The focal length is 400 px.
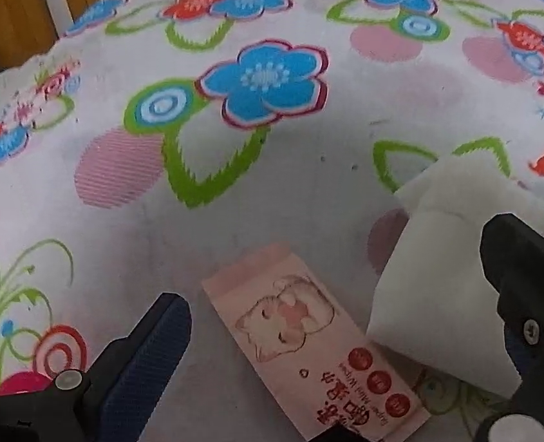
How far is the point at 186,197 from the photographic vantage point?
0.19 meters

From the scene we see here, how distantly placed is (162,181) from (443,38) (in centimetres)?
22.6

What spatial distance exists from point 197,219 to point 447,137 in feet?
0.45

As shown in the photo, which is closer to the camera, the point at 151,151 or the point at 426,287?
the point at 426,287

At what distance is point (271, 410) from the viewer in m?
0.13

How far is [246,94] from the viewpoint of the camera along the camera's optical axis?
0.756 feet

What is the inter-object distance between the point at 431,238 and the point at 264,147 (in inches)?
4.02

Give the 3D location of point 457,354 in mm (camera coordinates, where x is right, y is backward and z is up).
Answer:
(61, -120, -47)

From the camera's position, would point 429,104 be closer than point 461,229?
No

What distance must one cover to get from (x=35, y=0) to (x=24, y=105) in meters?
0.55

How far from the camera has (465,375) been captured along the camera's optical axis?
0.12 metres

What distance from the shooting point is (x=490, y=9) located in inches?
11.35

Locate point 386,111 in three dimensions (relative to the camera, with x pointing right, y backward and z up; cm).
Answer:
(6.4, -21.3, 6.2)

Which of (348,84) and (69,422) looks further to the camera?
(348,84)

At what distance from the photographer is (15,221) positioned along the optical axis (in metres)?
0.19

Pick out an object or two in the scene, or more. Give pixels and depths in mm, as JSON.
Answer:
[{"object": "pink wipes packet", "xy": [322, 370], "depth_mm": 129}]

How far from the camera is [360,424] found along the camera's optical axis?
11.9cm

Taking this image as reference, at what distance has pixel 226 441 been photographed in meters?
0.13
